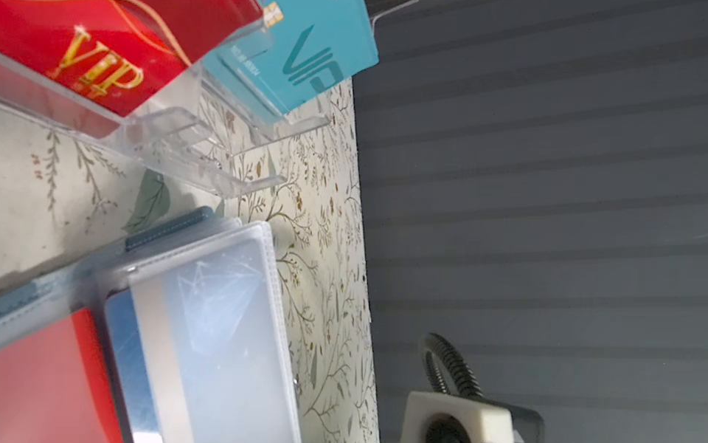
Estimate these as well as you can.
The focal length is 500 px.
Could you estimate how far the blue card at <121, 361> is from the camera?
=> I'd estimate 12.0 cm.
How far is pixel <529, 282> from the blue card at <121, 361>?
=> Somewhere around 68.7 cm.
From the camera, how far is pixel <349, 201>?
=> Depth: 63.6 cm.
